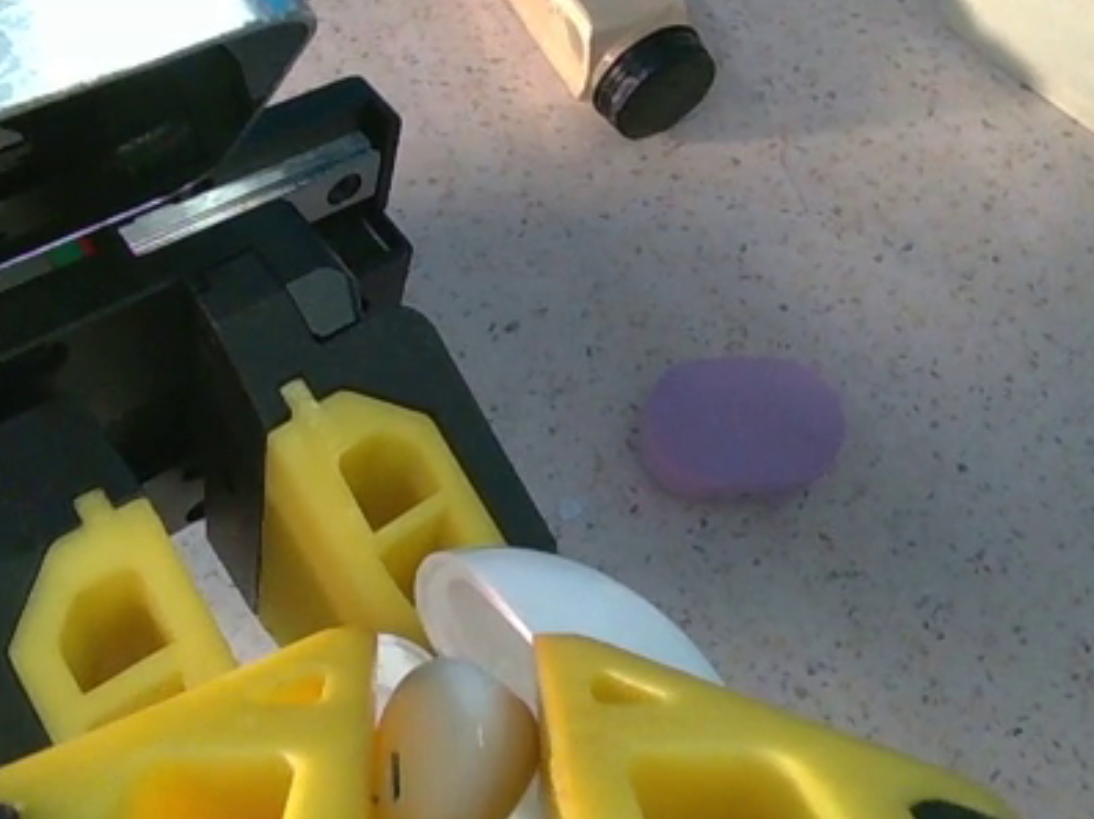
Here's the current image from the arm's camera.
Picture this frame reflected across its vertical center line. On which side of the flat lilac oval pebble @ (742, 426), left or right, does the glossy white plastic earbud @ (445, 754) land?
right
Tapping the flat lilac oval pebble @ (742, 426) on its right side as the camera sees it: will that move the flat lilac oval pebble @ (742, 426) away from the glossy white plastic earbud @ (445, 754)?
no
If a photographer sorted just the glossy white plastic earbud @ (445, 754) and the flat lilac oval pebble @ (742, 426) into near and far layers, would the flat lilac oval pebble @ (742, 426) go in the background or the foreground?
the background
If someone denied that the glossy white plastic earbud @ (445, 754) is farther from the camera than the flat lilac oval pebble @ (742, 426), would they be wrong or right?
right
